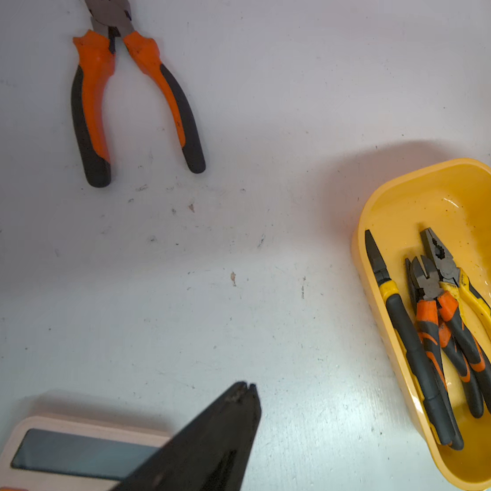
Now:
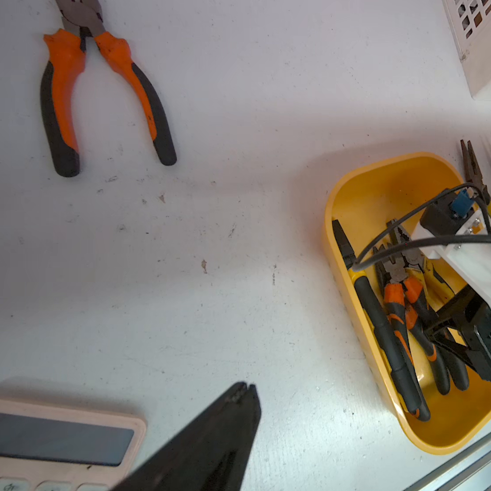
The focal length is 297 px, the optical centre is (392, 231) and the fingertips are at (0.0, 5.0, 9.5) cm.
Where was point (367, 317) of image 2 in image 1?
[399, 339]
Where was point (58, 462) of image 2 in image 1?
[94, 479]
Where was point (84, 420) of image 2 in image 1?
[118, 438]
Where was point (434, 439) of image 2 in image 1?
[466, 474]
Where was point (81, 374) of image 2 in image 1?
[115, 388]
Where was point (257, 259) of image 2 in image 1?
[286, 271]
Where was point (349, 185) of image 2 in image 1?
[384, 195]
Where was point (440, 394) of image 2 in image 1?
[472, 417]
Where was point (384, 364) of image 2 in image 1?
[416, 391]
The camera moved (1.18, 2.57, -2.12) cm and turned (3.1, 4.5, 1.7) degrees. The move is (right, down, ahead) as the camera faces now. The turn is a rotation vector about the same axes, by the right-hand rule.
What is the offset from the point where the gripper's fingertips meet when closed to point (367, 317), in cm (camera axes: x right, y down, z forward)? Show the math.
Same point in image 1: (399, 339)
Lens distortion: small
Without the rotation = (399, 339) rotated by (-3.1, -4.5, -1.7) degrees = (379, 358)
Parallax in y = 358 − 317 = 41 px
Pixels from centre = 358 − 231 = 127 px
Depth = (focal length × move down − pixels from centre × move ahead) / parallax = (297 × 2.57 − 127 × (-2.12)) / 41 = (763.29 − (-269.24)) / 41 = 1032.53 / 41 = 25.2 cm
Right of the camera ≈ -2.1 cm
Down from the camera ≈ 6.8 cm
From the fingertips = (right, down, depth) − fingertips = (-2.1, 6.8, 25.2) − (0.0, 5.0, 9.5) = (-2.1, 1.8, 15.7) cm
Would closing now pinch that exact spot? no
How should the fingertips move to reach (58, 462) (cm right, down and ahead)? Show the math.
Same point in image 1: (94, 479)
Lens distortion: small
Without the rotation = (94, 479) rotated by (-3.1, -4.5, -1.7) degrees = (34, 543)
Parallax in y = 543 − 462 = 81 px
Pixels from centre = 543 − 231 = 312 px
Depth = (focal length × move down − pixels from centre × move ahead) / parallax = (297 × 2.57 − 312 × (-2.12)) / 81 = (763.29 − (-661.44)) / 81 = 1424.73 / 81 = 17.6 cm
Right of the camera ≈ -19.9 cm
Down from the camera ≈ 12.9 cm
From the fingertips = (right, down, depth) − fingertips = (-19.9, 12.9, 17.6) − (0.0, 5.0, 9.5) = (-19.9, 7.9, 8.1) cm
Would closing now pinch that exact spot? no
